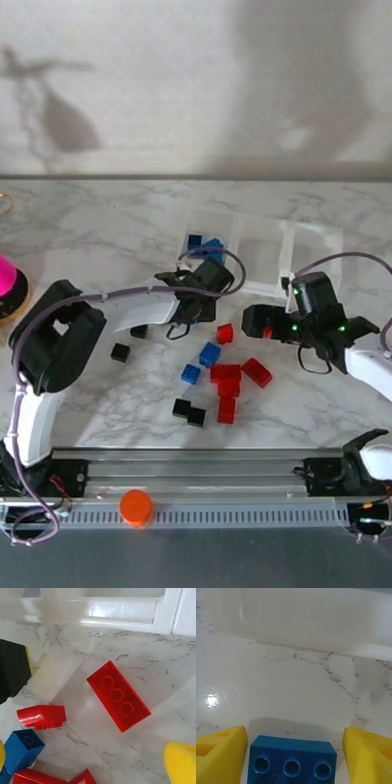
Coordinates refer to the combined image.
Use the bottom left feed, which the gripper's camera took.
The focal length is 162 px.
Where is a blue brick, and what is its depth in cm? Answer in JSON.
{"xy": [23, 748], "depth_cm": 18.1}
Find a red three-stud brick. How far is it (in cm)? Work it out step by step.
Location: (118, 695)
Endpoints: (100, 668), (136, 723)
Apparent size = √((136 - 100)² + (723 - 668)²) = 66 px
Real size ≈ 6.3 cm
Distance from the camera = focal length · real size / apparent size = 162 · 6.3 / 66 = 15.5 cm
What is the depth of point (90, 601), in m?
0.15
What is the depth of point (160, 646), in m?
0.17
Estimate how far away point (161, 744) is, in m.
0.15
